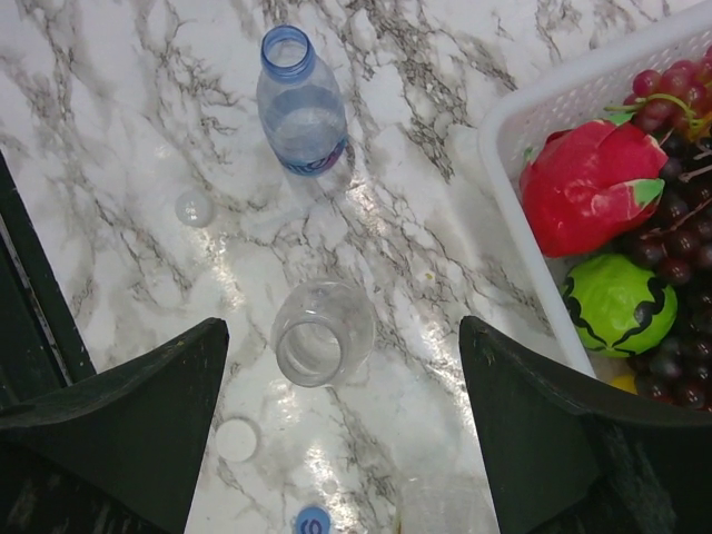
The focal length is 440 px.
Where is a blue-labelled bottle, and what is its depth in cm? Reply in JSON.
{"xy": [300, 105], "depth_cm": 27.9}
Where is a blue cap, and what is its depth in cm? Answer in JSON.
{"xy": [313, 520], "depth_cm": 39.4}
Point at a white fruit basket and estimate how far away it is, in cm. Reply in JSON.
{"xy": [570, 97], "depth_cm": 31.6}
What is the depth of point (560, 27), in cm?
40.5
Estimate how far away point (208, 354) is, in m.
0.131
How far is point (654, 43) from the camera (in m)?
0.298
